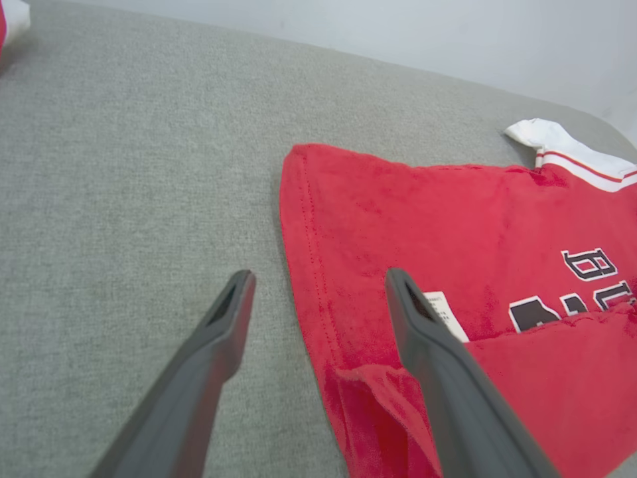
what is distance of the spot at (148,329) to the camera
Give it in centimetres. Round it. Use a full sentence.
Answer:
The depth of the spot at (148,329) is 13 centimetres.
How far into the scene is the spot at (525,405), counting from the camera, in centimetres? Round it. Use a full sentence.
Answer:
The camera sees the spot at (525,405) at a depth of 16 centimetres.
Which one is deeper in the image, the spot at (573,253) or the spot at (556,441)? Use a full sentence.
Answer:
Between the spot at (556,441) and the spot at (573,253), the one lying at greater depth is the spot at (573,253).
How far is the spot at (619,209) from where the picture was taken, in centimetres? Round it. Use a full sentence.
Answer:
The scene depth at the spot at (619,209) is 30 centimetres.
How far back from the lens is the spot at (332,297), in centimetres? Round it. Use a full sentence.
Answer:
The spot at (332,297) has a depth from the camera of 16 centimetres.
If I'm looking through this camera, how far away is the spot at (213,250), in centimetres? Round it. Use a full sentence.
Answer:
From the viewpoint of this photo, the spot at (213,250) is 16 centimetres away.
